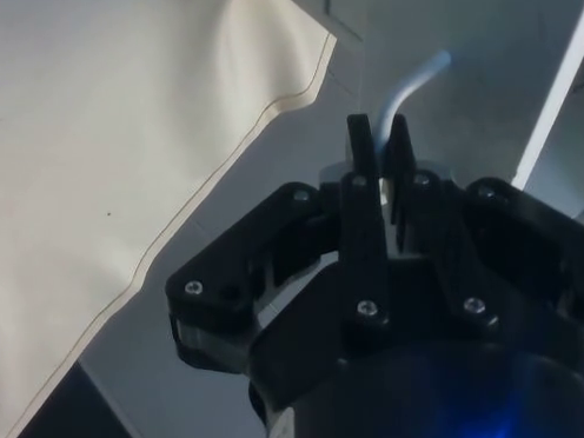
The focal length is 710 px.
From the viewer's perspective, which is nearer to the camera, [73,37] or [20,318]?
[73,37]

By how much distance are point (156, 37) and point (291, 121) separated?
0.92 metres

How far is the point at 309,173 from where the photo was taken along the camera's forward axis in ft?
4.65

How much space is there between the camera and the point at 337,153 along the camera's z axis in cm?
139.6

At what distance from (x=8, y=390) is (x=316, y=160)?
81.3 cm

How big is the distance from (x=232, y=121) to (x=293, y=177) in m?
0.75

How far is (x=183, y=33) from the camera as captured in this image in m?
0.56

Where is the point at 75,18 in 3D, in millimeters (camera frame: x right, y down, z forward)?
(-147, -136, 495)

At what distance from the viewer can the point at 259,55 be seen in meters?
0.64

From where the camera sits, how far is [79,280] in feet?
2.30

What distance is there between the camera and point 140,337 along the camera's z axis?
1555 mm

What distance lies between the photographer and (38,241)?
624mm

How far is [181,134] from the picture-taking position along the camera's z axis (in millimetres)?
651

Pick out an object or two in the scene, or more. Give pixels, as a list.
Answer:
- handle (410, 91)

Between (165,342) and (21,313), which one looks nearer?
(21,313)

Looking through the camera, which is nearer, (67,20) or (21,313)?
(67,20)

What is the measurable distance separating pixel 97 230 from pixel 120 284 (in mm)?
100

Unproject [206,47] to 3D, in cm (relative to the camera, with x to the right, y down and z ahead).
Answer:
(-6.9, -13.9, 59.0)
